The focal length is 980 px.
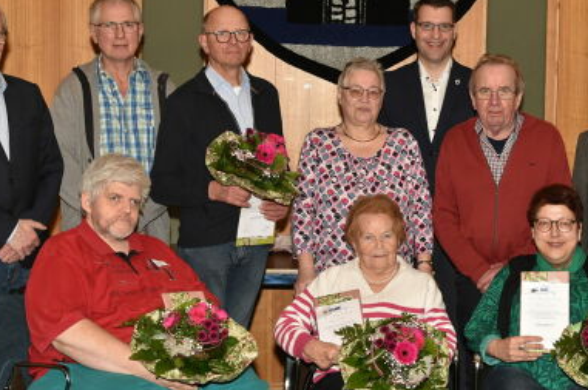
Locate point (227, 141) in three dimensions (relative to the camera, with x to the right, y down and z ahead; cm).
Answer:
(-27, -22, 398)

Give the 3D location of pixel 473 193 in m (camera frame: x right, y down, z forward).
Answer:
(0.75, -0.01, 4.06)

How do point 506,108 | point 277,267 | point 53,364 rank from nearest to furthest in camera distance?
point 53,364 < point 506,108 < point 277,267

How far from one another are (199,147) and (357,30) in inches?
64.8

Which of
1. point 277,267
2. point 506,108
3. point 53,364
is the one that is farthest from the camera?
point 277,267

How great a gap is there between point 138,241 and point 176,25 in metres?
2.13

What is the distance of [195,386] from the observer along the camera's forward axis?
11.2ft

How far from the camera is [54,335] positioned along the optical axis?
3.35m

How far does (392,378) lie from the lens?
10.8 feet

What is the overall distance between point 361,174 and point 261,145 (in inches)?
17.0

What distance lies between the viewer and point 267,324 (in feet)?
18.7

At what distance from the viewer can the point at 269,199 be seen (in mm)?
4065

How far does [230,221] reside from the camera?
419 cm

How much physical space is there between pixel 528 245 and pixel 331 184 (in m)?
0.86

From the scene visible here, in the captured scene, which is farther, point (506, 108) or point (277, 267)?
point (277, 267)

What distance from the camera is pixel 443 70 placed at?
4.46 meters

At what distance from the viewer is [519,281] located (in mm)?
3637

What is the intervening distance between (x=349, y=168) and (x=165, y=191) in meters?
0.78

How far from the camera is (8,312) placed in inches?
142

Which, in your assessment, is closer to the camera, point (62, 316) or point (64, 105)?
point (62, 316)

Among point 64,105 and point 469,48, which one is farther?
point 469,48

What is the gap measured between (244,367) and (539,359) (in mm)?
1107

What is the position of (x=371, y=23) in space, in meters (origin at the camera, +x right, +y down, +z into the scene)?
(0.43, -0.96, 5.42)
